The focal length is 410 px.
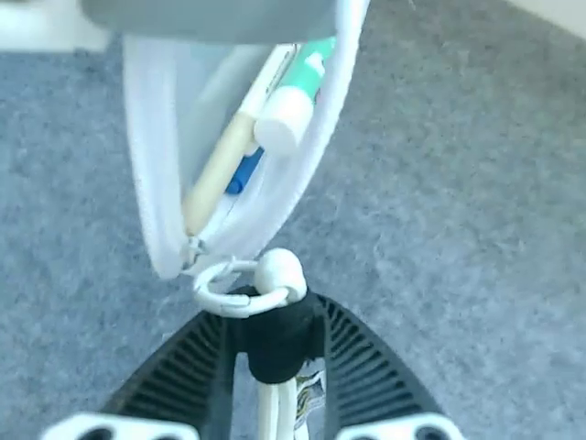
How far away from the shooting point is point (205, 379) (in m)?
0.09

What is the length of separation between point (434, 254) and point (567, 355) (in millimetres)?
92

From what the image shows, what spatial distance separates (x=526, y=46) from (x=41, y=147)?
39.6 cm

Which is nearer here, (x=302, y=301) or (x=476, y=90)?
(x=302, y=301)

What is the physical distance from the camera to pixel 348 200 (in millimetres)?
277

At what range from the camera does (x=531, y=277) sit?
0.26 metres

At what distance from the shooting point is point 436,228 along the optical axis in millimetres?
272

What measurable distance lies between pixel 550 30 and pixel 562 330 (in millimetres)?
281

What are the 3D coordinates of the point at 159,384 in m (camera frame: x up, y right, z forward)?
(-0.032, -0.028, 0.082)

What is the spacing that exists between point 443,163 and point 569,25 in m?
0.21

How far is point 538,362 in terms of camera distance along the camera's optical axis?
23.6cm

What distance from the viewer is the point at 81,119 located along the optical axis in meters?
0.29

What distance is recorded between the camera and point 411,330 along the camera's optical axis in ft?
0.78

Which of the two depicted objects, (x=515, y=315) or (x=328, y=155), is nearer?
(x=515, y=315)

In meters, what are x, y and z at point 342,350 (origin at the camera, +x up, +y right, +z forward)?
(-0.031, 0.009, 0.098)

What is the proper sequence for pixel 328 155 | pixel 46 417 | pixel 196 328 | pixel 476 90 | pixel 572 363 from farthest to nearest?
pixel 476 90
pixel 328 155
pixel 572 363
pixel 46 417
pixel 196 328

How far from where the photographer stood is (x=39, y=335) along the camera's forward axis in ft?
0.73
